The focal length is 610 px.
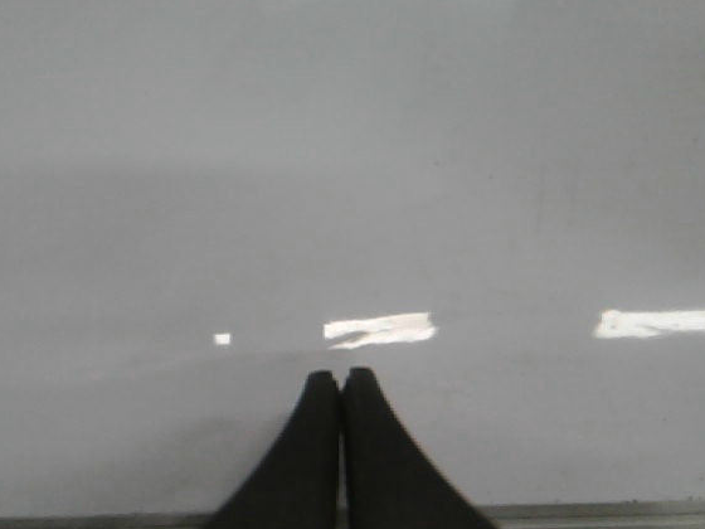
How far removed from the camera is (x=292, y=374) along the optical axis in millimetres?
146

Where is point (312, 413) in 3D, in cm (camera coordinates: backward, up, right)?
(-9.5, -2.3, -0.6)

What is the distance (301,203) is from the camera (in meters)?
0.15

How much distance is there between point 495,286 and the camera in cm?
15.1

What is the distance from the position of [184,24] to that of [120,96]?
0.075ft

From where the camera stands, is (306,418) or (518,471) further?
(518,471)

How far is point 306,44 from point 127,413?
0.10 metres

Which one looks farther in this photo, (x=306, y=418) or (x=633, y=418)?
(x=633, y=418)

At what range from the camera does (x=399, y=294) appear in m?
0.15

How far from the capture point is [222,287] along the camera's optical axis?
144mm

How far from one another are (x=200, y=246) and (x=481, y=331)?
7.0cm

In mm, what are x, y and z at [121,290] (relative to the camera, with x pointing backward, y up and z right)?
(-142, -6, -53)

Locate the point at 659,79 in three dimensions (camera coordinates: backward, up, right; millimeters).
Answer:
(-155, 46, 77)

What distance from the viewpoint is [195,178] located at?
0.473 ft

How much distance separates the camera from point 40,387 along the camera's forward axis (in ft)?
0.46

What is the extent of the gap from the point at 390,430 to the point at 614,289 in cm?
8.9

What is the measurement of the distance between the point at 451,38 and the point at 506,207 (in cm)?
4.4

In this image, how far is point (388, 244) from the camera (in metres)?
0.15

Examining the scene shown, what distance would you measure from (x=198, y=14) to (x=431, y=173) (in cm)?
6.7

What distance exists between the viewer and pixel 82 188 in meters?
0.14
